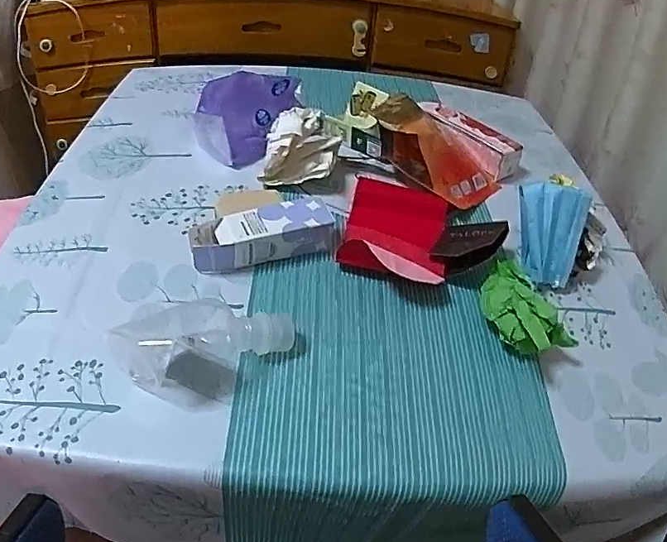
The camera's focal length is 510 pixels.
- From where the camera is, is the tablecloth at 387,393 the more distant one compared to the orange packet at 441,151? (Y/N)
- N
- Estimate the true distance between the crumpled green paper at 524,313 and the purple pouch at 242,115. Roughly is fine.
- 0.35 metres
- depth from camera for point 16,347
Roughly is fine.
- 0.33 metres
